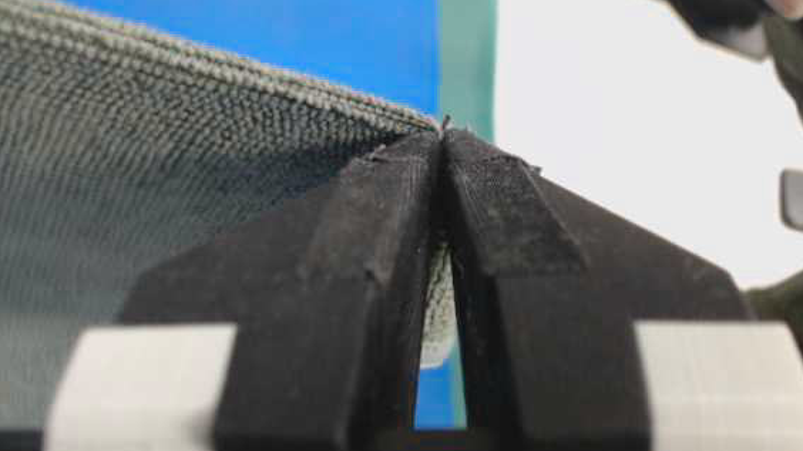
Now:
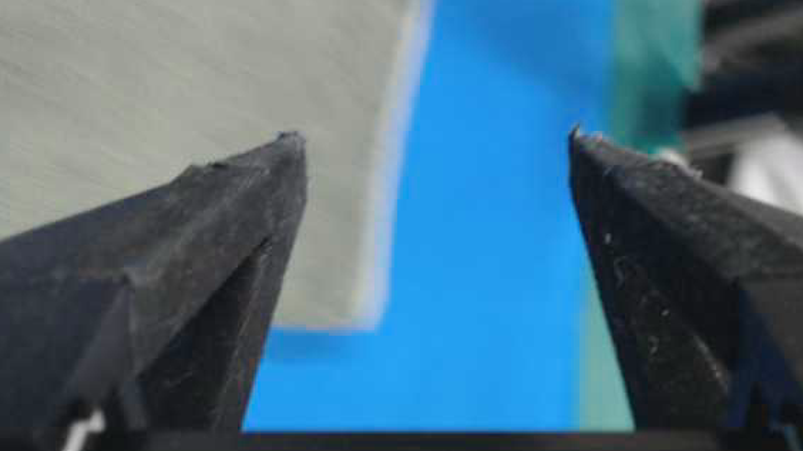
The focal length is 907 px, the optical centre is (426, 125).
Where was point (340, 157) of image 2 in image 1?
out of view
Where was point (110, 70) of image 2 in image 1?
out of view
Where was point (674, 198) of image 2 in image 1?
on the gripper
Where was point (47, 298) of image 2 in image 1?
on the gripper
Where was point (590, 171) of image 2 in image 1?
on the gripper
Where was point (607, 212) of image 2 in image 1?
on the gripper
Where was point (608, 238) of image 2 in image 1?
on the gripper
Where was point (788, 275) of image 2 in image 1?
on the gripper
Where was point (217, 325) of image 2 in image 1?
on the gripper
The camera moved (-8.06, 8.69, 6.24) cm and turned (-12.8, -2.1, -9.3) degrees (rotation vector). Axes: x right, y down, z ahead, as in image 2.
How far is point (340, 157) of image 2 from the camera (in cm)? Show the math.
Same point in image 1: out of view, so can't triangulate
Estimated depth ≈ 32.0 cm
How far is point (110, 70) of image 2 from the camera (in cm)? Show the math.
Same point in image 1: out of view, so can't triangulate
Estimated depth ≈ 27.8 cm
